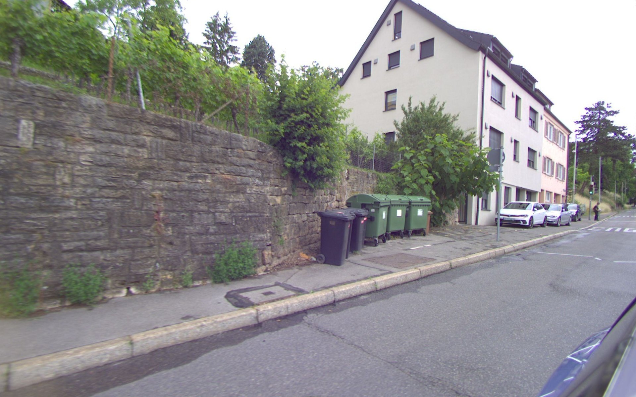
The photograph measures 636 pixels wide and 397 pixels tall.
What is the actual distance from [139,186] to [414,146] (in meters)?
12.3

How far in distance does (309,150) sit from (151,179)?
3.17 m

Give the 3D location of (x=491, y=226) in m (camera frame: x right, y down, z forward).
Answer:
(8.85, 1.54, 16.40)

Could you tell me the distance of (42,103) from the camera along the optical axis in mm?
4178

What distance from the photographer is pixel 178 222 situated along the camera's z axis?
16.4 feet

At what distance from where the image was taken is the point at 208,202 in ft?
17.6

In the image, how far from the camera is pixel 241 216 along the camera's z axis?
5.72 metres

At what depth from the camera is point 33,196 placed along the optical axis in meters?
3.89

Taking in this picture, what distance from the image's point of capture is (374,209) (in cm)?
936

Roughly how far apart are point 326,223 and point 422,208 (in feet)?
20.8

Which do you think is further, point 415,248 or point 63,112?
point 415,248

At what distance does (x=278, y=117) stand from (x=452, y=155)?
9.48 meters

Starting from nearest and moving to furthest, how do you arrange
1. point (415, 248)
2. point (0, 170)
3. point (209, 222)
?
point (0, 170) → point (209, 222) → point (415, 248)

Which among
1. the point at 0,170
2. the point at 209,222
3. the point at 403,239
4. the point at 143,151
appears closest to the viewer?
the point at 0,170

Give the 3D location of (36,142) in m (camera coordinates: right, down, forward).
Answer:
(-3.42, -0.62, 4.07)

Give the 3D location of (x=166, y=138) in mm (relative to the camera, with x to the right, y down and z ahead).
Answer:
(-2291, -838, 5111)

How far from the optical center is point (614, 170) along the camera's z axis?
71833mm

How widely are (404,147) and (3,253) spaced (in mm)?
12351

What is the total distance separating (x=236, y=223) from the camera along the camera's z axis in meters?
5.65

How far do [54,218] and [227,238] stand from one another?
90.4 inches

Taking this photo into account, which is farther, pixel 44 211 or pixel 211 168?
pixel 211 168

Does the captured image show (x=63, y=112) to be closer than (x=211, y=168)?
Yes

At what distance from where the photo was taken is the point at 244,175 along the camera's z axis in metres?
5.89
